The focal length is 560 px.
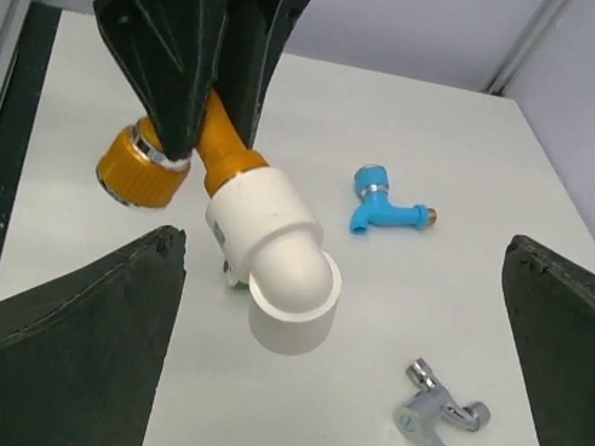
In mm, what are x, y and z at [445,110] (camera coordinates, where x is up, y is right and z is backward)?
(169, 223, -812)

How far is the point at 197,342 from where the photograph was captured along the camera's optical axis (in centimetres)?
48.1

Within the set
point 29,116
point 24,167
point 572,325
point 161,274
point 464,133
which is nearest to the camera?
point 572,325

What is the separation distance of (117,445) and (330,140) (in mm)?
594

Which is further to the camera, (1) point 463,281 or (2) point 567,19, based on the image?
(2) point 567,19

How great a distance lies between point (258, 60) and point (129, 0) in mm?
61

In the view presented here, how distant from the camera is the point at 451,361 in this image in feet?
1.783

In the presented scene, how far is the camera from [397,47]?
2.837ft

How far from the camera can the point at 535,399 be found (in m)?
0.122

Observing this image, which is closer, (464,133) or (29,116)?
(29,116)

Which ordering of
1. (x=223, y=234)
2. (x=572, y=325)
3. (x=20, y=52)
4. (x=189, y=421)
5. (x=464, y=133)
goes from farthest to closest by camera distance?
(x=464, y=133)
(x=20, y=52)
(x=189, y=421)
(x=223, y=234)
(x=572, y=325)

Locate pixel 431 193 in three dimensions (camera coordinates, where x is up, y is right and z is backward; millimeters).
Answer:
(38, 168, -686)

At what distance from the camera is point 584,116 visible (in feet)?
2.499

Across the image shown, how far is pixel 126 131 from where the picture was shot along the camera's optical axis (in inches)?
10.28

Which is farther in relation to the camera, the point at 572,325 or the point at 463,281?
the point at 463,281

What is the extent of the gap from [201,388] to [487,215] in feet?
1.363

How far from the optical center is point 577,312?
0.320 feet

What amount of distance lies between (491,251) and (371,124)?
0.226 meters

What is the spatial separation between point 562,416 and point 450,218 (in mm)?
581

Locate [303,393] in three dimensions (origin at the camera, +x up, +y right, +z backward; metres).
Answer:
(-0.142, 0.006, -0.480)

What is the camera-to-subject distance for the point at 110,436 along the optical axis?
0.373 ft

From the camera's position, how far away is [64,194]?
0.531 metres

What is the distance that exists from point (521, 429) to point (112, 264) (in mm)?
506
